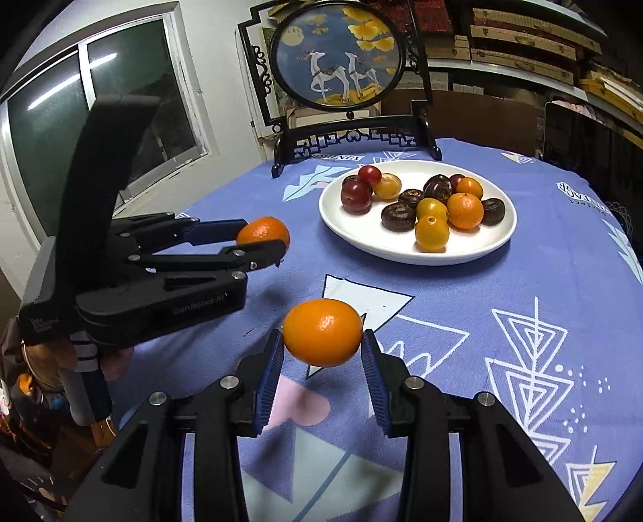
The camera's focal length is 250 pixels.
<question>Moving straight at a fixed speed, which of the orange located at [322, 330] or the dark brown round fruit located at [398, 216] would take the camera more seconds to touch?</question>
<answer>The dark brown round fruit</answer>
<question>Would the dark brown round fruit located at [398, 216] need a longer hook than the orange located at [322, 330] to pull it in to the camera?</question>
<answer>Yes</answer>
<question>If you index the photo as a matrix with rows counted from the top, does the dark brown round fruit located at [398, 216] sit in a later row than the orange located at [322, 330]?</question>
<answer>No</answer>
